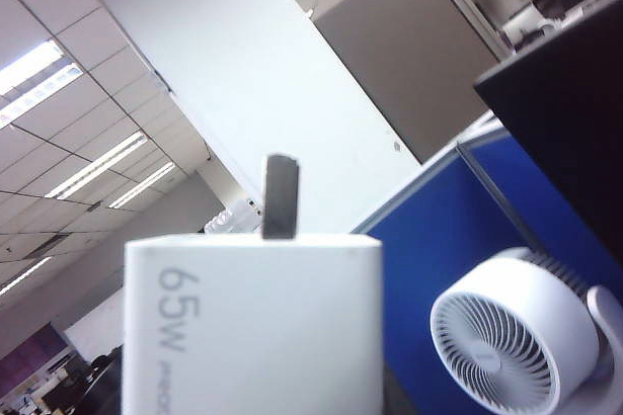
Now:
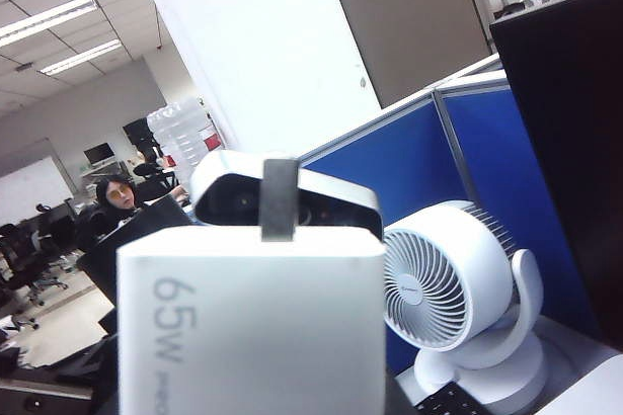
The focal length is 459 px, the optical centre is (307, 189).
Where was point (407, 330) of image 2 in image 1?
[496, 401]
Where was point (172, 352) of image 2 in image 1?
moved
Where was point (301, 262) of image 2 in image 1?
moved
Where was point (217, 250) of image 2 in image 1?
moved
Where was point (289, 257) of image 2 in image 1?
moved
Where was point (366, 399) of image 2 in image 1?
moved
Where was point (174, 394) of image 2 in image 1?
moved
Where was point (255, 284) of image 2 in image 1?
moved
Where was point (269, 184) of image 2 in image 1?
moved
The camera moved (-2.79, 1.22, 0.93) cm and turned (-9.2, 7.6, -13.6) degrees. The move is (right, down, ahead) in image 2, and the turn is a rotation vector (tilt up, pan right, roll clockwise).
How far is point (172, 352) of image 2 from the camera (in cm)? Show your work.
In image 1: it moved, so can't triangulate
Depth by eye ≈ 7.4 cm
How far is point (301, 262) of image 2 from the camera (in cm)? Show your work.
In image 1: it moved, so can't triangulate
Depth by eye ≈ 7.6 cm
